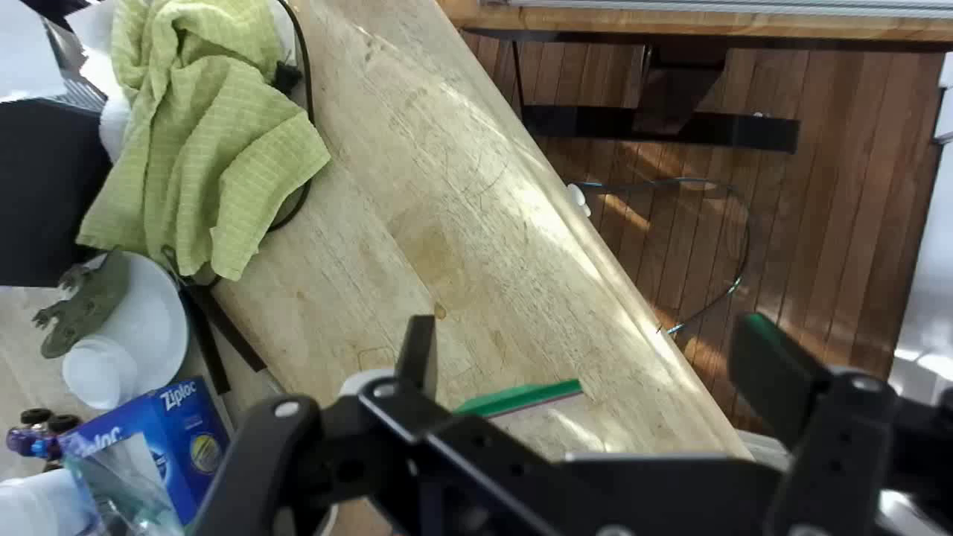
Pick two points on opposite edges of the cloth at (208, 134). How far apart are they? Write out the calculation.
Physical size ~ 19.9 cm
Opposite edges: (129, 121), (328, 155)
Apparent size = sqrt((328 - 129)**2 + (155 - 121)**2) = 202 px
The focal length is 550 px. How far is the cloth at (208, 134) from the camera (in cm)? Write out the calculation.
Distance from the camera = focal length * physical size / apparent size = 550 * 19.9 / 202 = 54.2 cm
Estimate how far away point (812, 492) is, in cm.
7.7
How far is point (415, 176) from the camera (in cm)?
57.4
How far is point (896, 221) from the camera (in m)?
1.371
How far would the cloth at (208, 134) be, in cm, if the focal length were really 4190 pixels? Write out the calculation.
Distance from the camera = focal length * physical size / apparent size = 4190 * 19.9 / 202 = 412.8 cm
